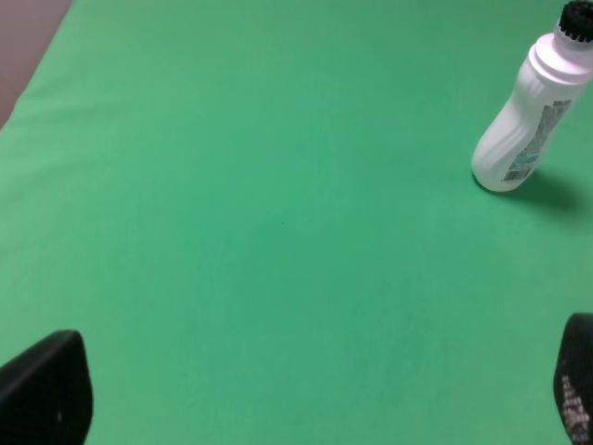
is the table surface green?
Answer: Yes, the surface is green.
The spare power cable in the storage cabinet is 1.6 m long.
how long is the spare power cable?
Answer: 1.6 m
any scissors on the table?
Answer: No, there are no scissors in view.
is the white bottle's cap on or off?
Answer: cap on
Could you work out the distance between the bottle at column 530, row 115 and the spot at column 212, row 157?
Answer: 22.4 cm.
